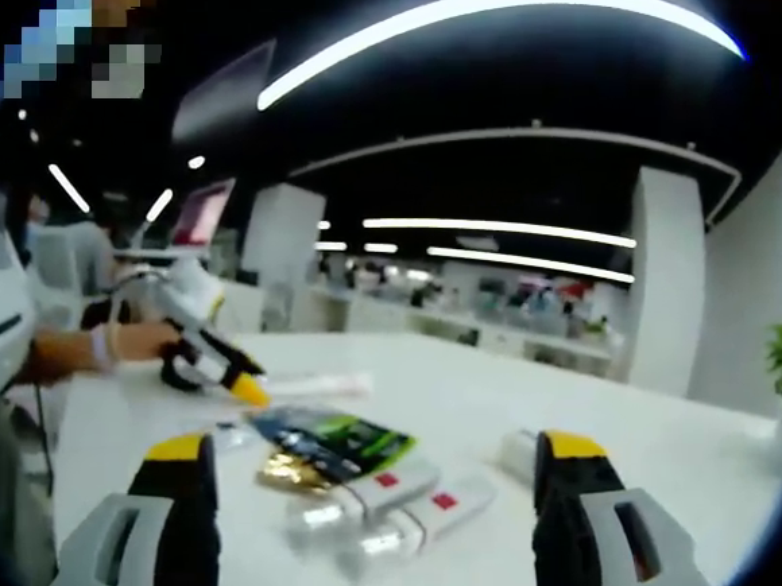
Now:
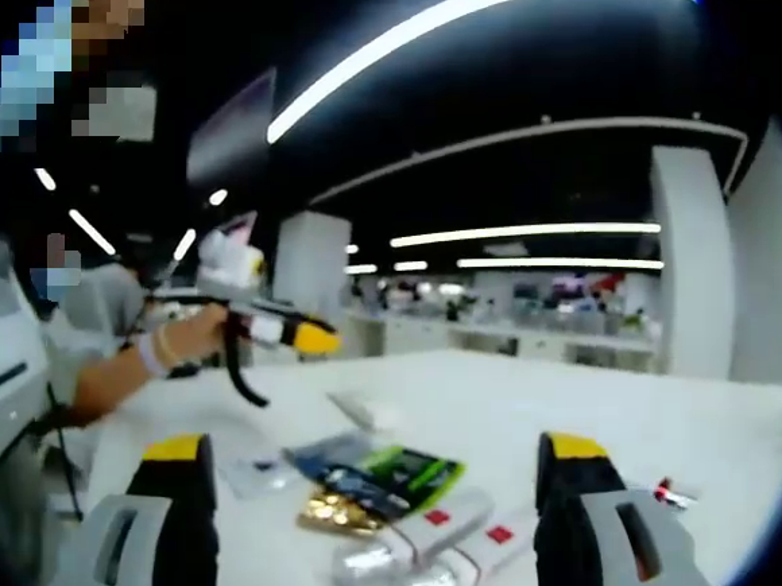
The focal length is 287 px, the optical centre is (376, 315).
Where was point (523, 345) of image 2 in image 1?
[484, 337]
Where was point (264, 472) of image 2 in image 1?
[225, 430]
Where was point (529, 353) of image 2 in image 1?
[489, 346]
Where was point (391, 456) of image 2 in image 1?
[346, 424]
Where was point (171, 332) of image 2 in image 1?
moved
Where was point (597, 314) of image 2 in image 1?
[561, 317]
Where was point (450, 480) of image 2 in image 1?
[402, 451]
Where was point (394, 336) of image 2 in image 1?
[357, 314]
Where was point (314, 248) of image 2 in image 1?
[287, 221]
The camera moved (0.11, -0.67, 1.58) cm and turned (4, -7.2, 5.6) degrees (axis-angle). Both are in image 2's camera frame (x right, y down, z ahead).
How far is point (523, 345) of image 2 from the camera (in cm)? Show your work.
Match in image 1: (484, 337)
Lens distortion: too large to triangulate
Depth: about 222.6 cm
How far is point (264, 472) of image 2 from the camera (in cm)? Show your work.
Match in image 1: (225, 430)
Lens distortion: too large to triangulate
Depth: about 23.1 cm
